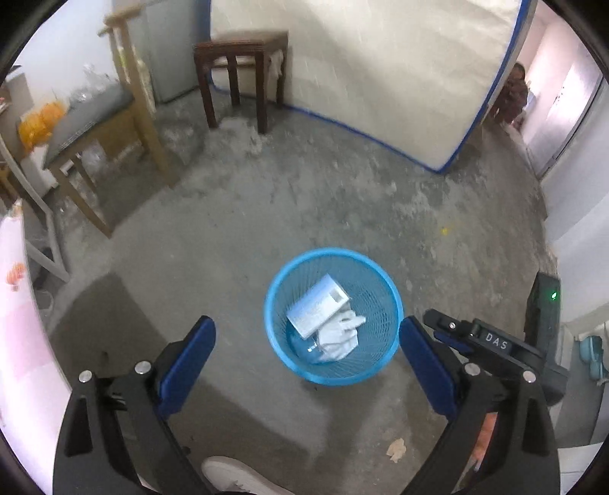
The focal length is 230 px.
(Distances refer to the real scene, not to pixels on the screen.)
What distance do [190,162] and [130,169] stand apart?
322mm

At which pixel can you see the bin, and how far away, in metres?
[365, 336], 0.496 metres

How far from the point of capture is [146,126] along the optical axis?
48.7 cm

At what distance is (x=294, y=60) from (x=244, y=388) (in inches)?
48.91

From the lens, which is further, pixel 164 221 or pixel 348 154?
pixel 348 154

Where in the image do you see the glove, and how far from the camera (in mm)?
(339, 335), 494 mm

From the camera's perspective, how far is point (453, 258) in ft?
2.360

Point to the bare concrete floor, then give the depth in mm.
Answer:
[236,236], 678 mm

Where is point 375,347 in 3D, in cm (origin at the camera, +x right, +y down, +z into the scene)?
(14.0, 17.9, 42.7)

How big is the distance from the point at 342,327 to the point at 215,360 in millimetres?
328

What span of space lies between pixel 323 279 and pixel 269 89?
1023mm

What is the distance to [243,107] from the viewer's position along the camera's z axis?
101.3 centimetres

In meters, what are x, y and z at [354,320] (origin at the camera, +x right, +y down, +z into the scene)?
(0.114, 0.144, 0.512)

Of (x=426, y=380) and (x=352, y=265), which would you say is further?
(x=352, y=265)

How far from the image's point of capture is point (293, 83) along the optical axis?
2.922 ft

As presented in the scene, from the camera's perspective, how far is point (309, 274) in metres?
0.479

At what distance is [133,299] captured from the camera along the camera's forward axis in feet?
1.819

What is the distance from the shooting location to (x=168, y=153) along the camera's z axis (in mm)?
827

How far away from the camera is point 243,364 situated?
529mm

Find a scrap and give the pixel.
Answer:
[396, 449]

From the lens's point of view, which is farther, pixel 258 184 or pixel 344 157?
pixel 344 157

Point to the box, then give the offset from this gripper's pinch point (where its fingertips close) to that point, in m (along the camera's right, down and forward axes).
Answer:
[318, 305], offset (0.030, 0.070, 0.363)
